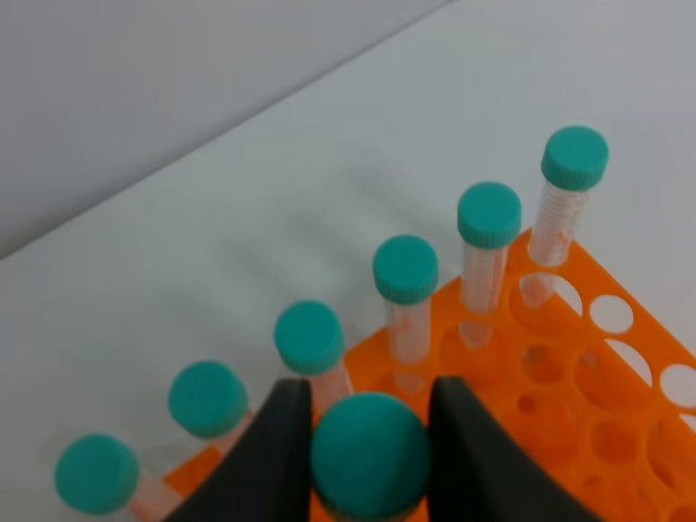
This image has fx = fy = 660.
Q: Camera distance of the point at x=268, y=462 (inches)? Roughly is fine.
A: 4 in from the camera.
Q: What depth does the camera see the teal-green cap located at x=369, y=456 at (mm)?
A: It's 107 mm away.
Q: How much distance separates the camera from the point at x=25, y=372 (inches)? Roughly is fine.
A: Approximately 13 in.
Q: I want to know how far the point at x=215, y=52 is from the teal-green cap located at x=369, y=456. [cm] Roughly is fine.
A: About 31 cm, straight-line.
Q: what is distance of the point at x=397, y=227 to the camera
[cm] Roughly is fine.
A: The camera is 35 cm from the point at x=397, y=227.
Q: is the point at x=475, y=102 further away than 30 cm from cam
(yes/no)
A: yes
